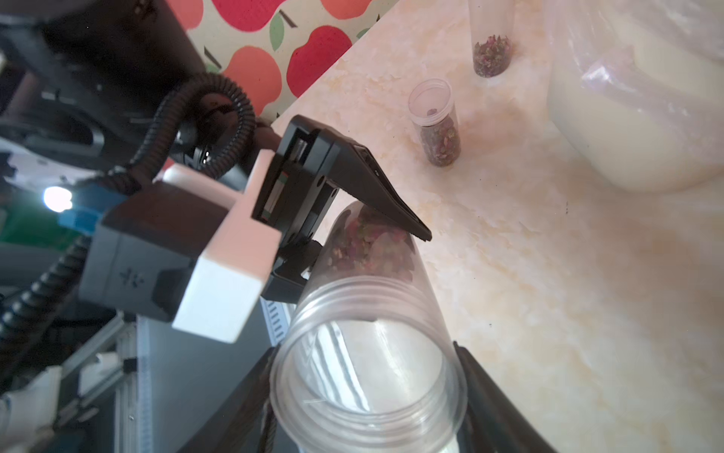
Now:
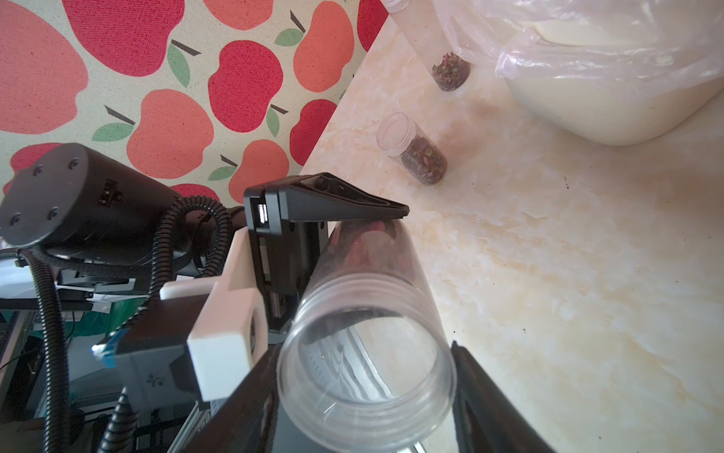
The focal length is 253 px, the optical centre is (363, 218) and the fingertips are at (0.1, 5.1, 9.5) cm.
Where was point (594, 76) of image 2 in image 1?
[672, 124]
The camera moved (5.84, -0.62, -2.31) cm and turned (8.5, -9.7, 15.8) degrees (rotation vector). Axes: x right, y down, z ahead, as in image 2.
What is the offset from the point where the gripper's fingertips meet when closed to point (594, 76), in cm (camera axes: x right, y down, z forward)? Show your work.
In image 1: (672, 124)
Lens distortion: small
With the camera's turn undone = (672, 124) rotated by (-8.5, 9.7, -15.8) degrees = (730, 48)
Disparity in x = 730 - 594 = 136 px
Pixels from centre = 730 - 363 = 367 px
Depth = (focal length × move right - pixels from centre × move ahead) / disparity = (253 × 5.84 - 367 × (-2.31)) / 136 = (1477.52 - (-847.77)) / 136 = 2325.29 / 136 = 17.1 cm
Right of the camera ≈ 15.6 cm
Down from the camera ≈ -9.0 cm
From the fingertips = (right, down, depth) - fingertips = (15.6, -9.0, 17.1) - (0.1, 5.1, 9.5) = (15.5, -14.1, 7.6) cm
If I closed now, would that point be between the fingertips? no
